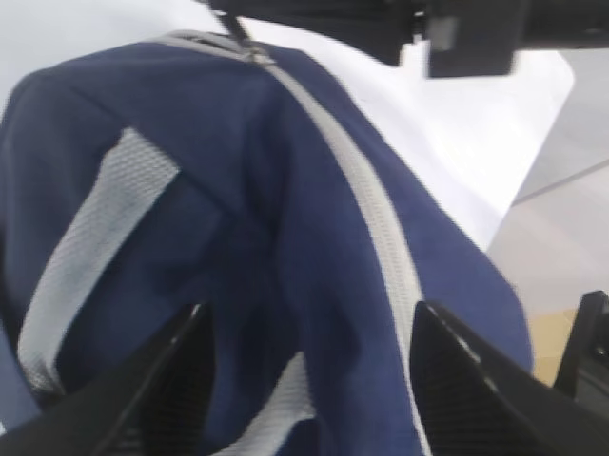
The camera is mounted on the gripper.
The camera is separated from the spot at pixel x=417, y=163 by 472 millimetres.
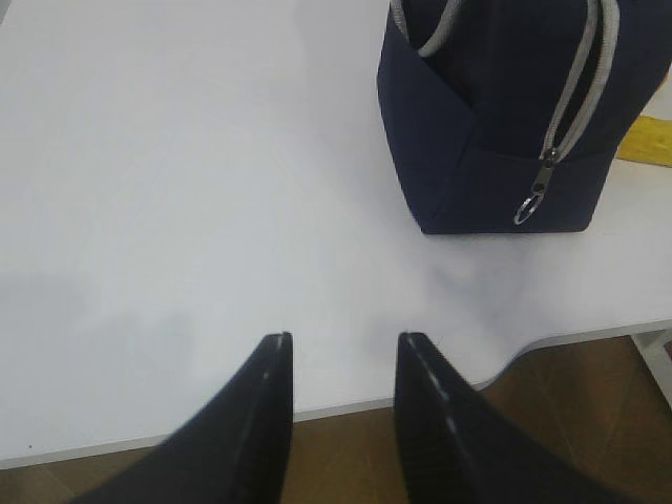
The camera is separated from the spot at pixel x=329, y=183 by 460 millimetres.
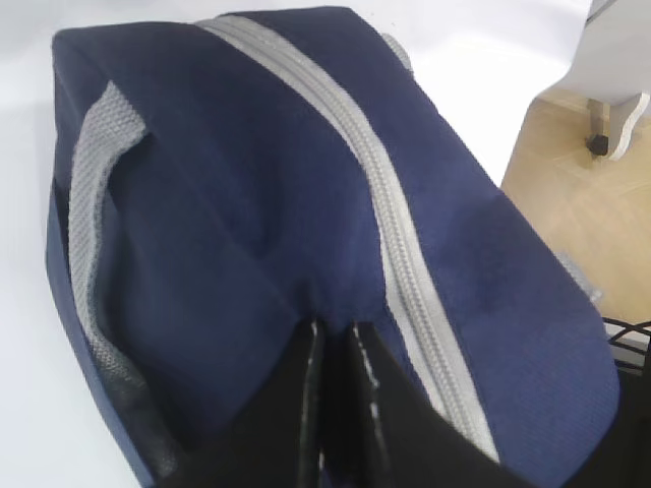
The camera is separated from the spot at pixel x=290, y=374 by 91 millimetres.
